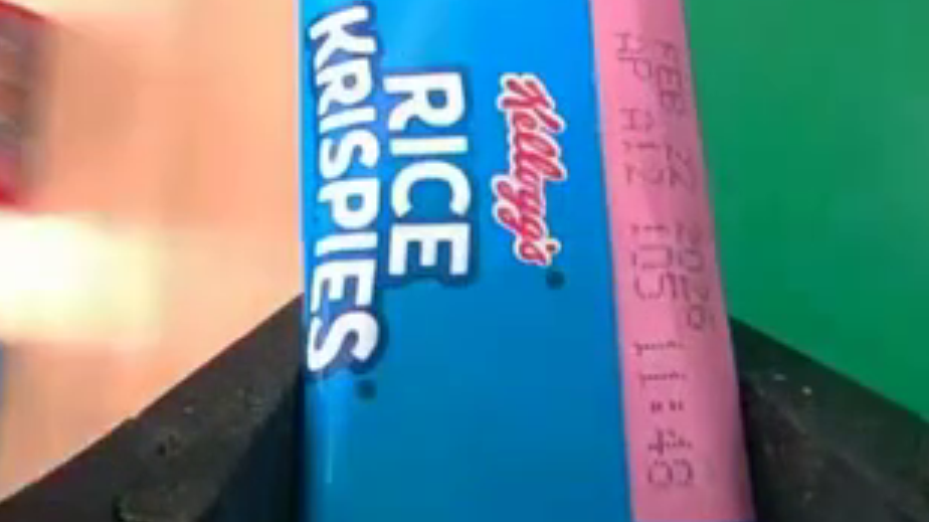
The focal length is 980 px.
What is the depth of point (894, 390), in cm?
25.9
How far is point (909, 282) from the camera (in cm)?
26.1
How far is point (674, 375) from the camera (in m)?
0.081
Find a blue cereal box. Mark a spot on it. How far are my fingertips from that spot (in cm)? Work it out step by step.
Where the fingertips would meet: pixel (500, 337), depth: about 11.0 cm
Blue cereal box: pixel (532, 520), depth: about 7.6 cm
Ahead = object depth - fingertip depth = 7.6 - 11.0 = -3.4 cm
Right of the fingertips: about -0.1 cm
Down from the fingertips: about 0.9 cm
Straight-line distance = sqrt(ahead^2 + right^2 + down^2) = sqrt((-3.4)^2 + (-0.1)^2 + 0.9^2) = 3.5 cm
